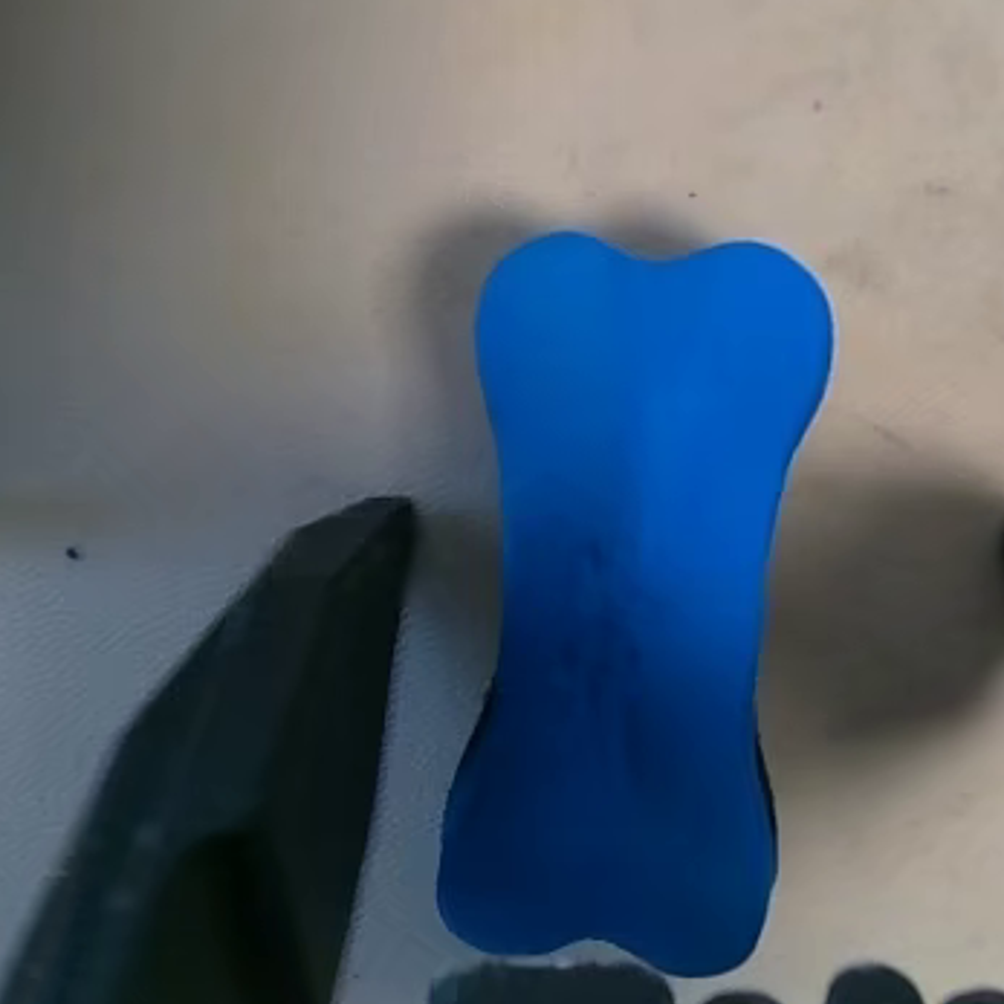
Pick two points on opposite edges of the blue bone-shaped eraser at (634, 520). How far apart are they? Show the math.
Physical span: about 6.8 cm
Edge pixels: (588, 937), (663, 258)
Span in pixels = sqrt((663 - 588)^2 + (937 - 258)^2) = 683 px
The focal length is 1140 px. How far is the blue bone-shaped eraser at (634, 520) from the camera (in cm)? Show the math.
Depth = focal length * physical span / span in pixels = 1140 * 6.8 / 683 = 11.3 cm
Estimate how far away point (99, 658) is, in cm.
13.0
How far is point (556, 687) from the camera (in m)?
0.113
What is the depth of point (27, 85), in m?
0.120
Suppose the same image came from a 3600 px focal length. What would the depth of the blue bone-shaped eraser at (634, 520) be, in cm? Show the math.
Depth = focal length * physical span / span in pixels = 3600 * 6.8 / 683 = 35.8 cm
